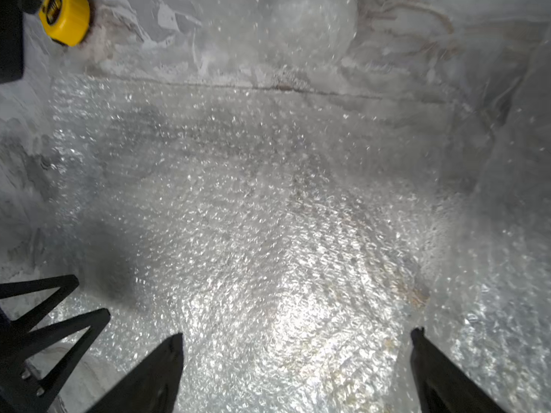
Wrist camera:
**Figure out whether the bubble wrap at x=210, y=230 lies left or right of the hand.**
left

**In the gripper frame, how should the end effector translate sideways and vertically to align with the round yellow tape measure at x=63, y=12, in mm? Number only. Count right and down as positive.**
(-258, -147)

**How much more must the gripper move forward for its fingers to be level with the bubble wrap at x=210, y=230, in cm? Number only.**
14.3

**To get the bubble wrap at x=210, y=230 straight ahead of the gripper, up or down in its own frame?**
down

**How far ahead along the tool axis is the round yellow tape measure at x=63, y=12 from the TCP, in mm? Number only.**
265

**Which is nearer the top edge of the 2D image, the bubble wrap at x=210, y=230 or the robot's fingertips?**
the bubble wrap at x=210, y=230

